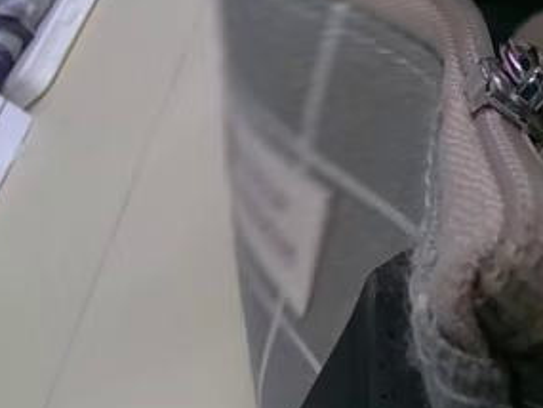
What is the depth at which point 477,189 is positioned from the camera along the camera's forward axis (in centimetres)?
6.3

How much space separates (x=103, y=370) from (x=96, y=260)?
82mm

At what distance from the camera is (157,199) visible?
357 millimetres

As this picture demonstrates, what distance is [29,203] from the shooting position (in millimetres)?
514

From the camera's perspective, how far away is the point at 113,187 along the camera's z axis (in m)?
0.411

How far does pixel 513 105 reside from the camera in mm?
74

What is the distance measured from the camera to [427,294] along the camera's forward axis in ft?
0.196

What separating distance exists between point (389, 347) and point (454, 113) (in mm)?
25

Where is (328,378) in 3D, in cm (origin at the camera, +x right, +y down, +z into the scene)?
(0.6, 1.7, 7.2)

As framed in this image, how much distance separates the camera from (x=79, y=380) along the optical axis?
1.029ft

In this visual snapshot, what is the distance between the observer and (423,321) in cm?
5.9

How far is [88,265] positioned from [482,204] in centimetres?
33.3

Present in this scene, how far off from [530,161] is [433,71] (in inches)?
1.32

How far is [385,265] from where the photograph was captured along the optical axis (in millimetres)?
83

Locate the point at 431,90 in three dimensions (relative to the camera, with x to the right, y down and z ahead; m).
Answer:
(0.021, -0.015, 0.097)

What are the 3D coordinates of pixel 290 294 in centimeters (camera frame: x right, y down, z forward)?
(0.4, 1.6, 13.6)
